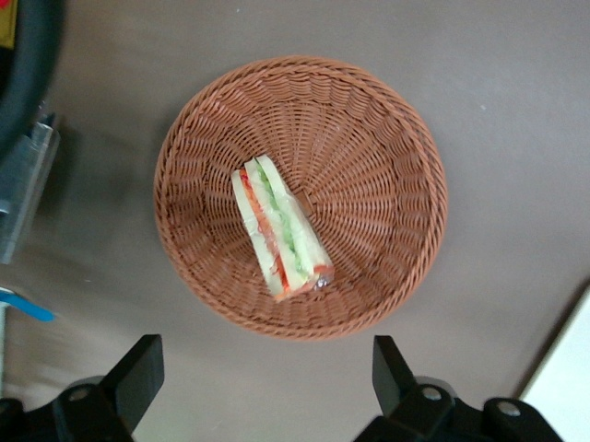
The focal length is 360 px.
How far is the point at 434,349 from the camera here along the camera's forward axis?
1.482 feet

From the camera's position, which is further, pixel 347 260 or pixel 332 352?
pixel 332 352

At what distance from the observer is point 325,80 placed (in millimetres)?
327

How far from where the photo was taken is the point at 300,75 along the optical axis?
1.074 ft

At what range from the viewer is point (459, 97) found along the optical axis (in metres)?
0.360

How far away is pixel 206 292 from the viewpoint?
0.396 metres

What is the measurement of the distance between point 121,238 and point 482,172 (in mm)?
430

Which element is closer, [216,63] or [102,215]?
[216,63]

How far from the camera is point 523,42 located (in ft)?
1.119

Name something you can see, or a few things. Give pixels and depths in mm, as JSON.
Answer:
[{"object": "basket", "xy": [387, 174], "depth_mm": 379}, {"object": "sandwich", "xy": [279, 228], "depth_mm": 323}]

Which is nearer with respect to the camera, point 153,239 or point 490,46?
point 490,46

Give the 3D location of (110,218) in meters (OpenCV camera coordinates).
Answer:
(-0.231, -0.009, 0.439)

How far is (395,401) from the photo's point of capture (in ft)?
0.373

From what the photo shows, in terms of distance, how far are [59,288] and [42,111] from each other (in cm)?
22.8

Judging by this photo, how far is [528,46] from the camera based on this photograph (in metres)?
0.341

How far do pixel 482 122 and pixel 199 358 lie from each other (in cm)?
45.3

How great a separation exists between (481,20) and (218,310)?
1.307 ft

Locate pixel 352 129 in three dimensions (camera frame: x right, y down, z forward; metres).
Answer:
(0.057, -0.100, 0.371)
